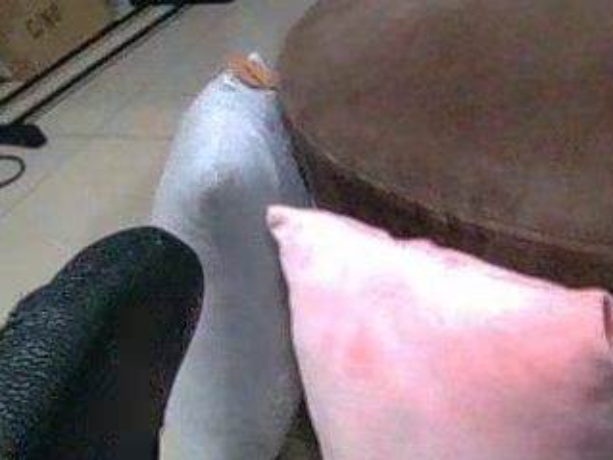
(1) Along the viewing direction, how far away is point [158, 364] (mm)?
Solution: Close to 86 millimetres.
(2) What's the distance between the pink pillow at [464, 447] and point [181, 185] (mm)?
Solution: That's roughly 308 millimetres.
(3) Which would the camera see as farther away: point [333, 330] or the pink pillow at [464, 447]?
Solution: Looks like point [333, 330].
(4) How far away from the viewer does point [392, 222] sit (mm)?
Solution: Roughly 563 millimetres from the viewpoint.
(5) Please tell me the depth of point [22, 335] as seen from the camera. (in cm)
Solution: Its depth is about 7.2 centimetres.
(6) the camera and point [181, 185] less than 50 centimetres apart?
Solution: No
